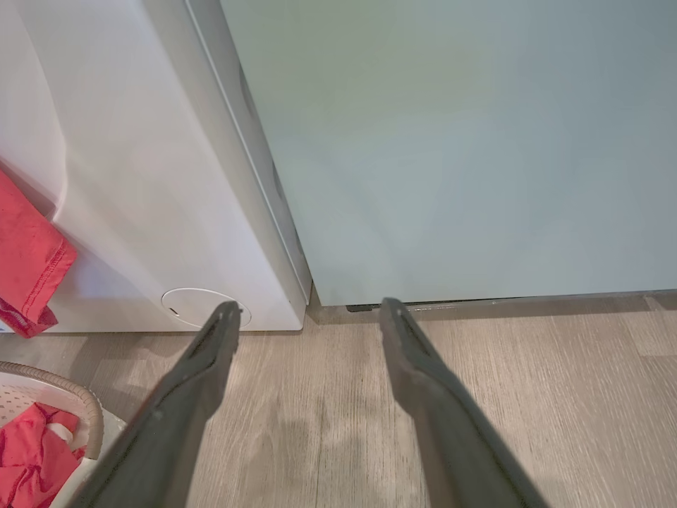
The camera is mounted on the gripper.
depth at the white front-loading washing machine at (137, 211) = 27.8 cm
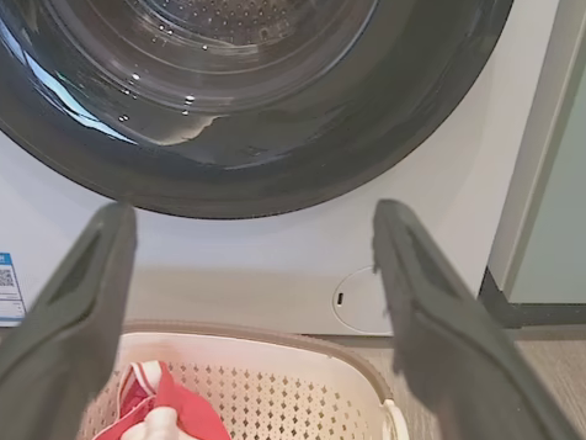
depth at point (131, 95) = 55.7 cm
